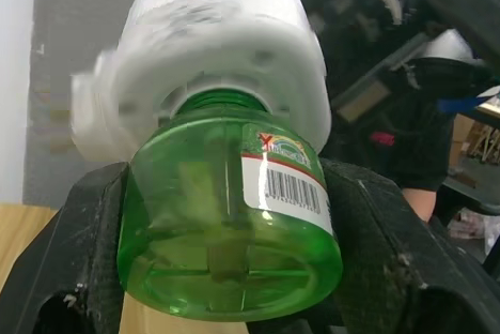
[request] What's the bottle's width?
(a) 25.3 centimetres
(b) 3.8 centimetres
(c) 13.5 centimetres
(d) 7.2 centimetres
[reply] b
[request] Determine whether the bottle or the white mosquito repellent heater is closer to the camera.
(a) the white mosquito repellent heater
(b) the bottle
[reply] b
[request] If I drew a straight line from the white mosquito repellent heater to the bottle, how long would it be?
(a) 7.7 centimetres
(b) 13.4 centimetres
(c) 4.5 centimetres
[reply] c
